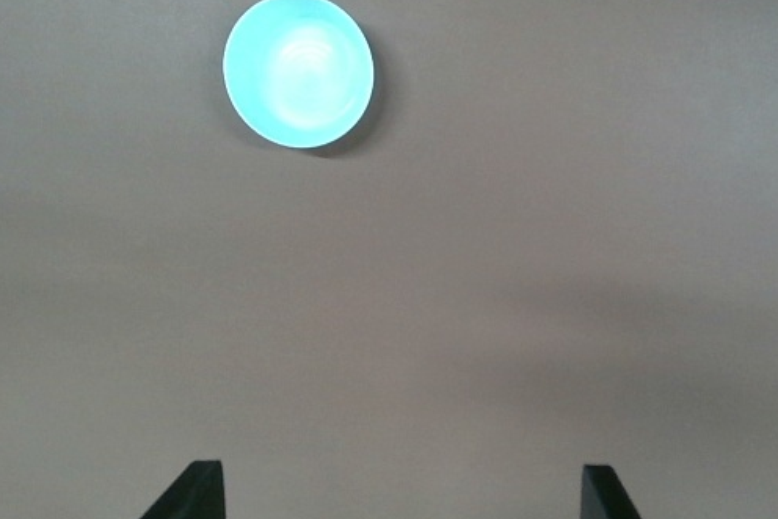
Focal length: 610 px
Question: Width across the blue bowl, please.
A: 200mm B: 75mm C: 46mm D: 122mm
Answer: D

